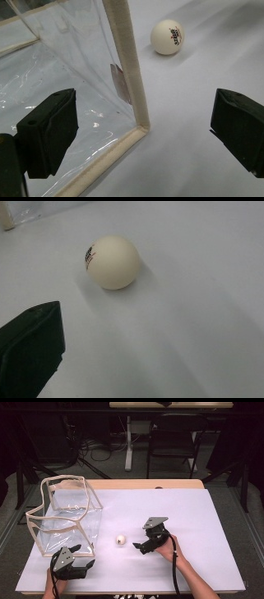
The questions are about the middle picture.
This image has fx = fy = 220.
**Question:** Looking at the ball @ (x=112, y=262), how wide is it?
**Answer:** 3.8 centimeters

